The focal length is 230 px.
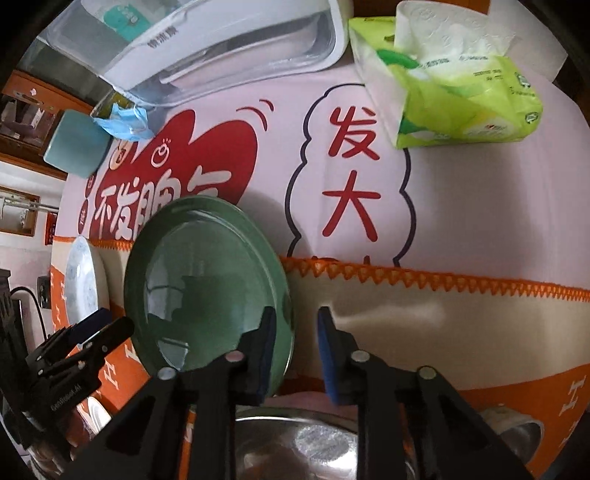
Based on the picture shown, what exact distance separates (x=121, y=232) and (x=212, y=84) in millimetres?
201

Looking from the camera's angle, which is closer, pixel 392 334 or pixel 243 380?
pixel 243 380

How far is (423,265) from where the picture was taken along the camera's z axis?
0.125m

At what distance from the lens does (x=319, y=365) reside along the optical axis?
137mm

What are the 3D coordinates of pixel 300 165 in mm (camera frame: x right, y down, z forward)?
(3, -64, 154)

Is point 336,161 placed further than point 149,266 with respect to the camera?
No

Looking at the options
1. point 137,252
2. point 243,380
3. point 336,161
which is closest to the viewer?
point 243,380

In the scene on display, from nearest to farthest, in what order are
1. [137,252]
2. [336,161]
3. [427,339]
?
[427,339] → [336,161] → [137,252]

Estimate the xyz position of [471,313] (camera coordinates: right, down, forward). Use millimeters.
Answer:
(115, 39, 111)

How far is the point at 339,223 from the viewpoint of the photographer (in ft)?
0.469

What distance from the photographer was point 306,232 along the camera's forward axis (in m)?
0.149

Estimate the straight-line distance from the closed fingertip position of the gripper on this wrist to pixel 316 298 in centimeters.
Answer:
2.0

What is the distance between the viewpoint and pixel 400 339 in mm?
125

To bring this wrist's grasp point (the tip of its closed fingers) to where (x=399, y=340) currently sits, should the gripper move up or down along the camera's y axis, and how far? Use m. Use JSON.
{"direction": "down", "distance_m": 0.018}

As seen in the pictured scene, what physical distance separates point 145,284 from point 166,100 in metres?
0.219

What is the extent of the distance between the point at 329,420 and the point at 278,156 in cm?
16.8

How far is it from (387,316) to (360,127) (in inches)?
5.28

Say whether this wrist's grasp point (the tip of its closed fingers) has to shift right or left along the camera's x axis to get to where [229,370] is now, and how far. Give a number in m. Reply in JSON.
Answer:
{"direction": "left", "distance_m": 0.024}

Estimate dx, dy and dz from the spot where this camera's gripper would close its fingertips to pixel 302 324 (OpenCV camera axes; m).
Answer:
(0.003, 0.009, 0.014)

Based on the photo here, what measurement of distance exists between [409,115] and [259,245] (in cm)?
11.9

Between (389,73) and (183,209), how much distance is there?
17.4 cm

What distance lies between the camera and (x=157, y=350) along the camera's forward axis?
0.173 m

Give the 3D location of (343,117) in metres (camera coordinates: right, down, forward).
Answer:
(0.037, -0.105, 0.148)

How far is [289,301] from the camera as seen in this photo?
12.8 centimetres

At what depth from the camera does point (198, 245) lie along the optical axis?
0.165 m

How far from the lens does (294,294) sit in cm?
14.7

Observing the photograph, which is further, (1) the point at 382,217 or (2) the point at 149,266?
(2) the point at 149,266
